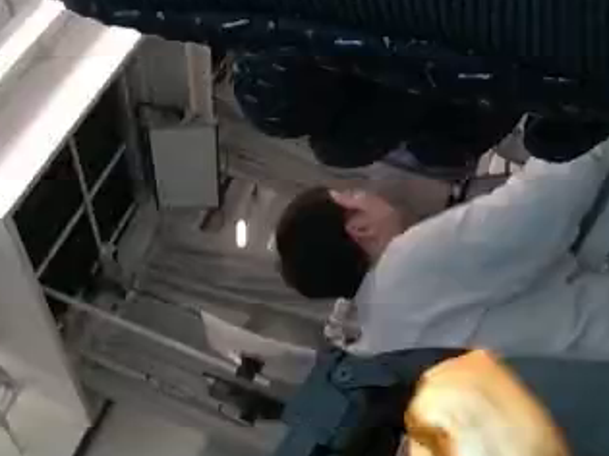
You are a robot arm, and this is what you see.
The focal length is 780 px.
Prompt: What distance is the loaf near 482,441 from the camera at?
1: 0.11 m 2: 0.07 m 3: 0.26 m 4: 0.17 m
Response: 3

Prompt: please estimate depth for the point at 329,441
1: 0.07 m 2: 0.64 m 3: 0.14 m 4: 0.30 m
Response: 4

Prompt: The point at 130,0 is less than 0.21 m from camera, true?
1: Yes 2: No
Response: 1

